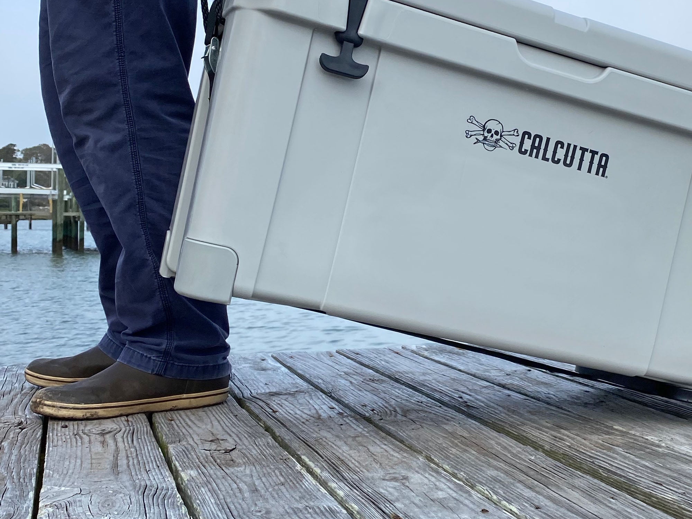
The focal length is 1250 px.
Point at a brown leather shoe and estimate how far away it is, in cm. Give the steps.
Position in the image: (127, 395)
Edge pixels: (32, 400), (226, 388)
Span in pixels = √((226 - 32)² + (400 - 388)²) = 194 px
Real span ≈ 28.5 cm
Depth = focal length · real span / span in pixels = 1250 · 28.5 / 194 = 183.6 cm
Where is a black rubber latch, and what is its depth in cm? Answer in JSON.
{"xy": [352, 25], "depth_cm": 168.6}
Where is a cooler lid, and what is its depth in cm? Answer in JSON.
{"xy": [521, 17], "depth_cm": 177.5}
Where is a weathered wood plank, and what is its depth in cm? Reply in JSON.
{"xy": [632, 462], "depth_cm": 165.4}
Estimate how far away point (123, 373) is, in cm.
184.6
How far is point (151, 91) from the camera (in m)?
1.869
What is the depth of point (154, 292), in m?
1.870
